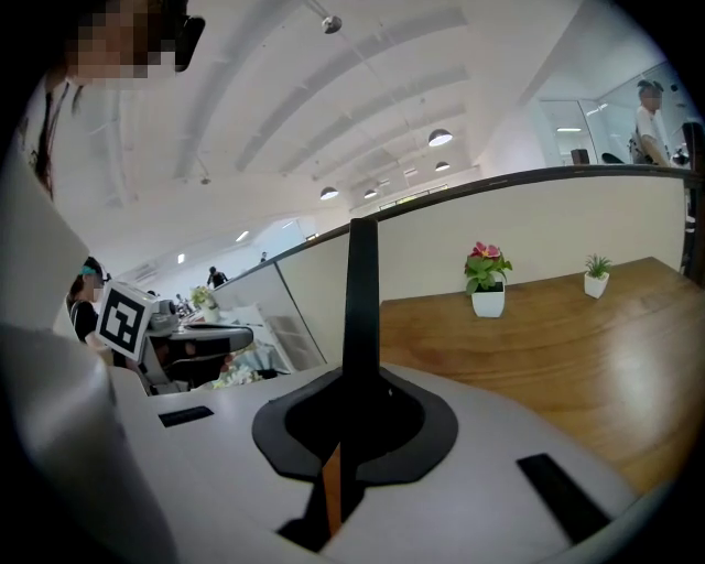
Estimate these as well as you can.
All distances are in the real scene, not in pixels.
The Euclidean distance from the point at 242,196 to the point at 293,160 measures 1.59 meters.
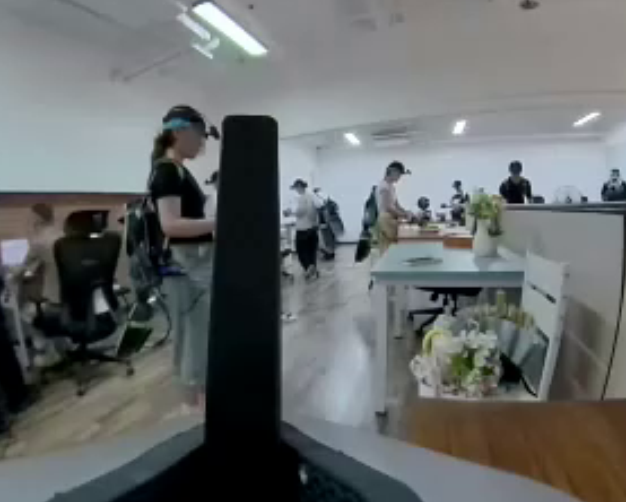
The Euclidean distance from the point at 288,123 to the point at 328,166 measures 1.55 meters.
